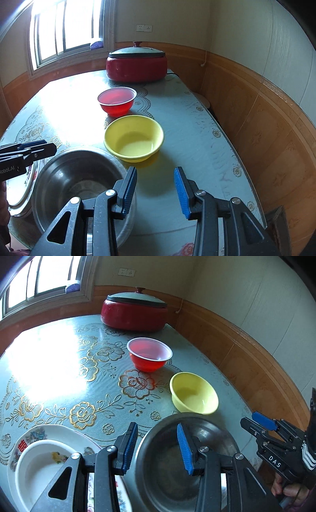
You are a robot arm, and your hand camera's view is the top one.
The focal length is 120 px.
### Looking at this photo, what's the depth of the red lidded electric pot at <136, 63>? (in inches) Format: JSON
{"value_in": 17.3}

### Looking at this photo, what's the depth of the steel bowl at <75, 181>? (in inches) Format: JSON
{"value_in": 7.0}

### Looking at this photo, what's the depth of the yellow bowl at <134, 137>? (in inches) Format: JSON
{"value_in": 10.6}

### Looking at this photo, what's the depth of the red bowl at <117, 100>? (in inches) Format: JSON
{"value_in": 14.0}

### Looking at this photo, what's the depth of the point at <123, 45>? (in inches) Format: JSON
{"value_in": 39.8}

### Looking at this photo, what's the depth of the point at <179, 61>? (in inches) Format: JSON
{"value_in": 47.7}

